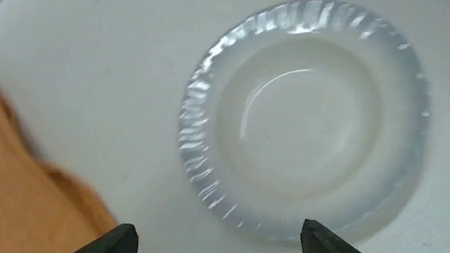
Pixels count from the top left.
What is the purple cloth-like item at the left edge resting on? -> It is orange-brown, on a light surface.
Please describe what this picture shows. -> A pale, round dish with a ridged rim rests on a light surface, with an orange-brown, cloth-like item at the left and two dark gripper tips at the bottom edge.
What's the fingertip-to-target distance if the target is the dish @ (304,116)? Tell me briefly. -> roughly 19.3 cm
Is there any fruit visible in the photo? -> No, there is no fruit visible.
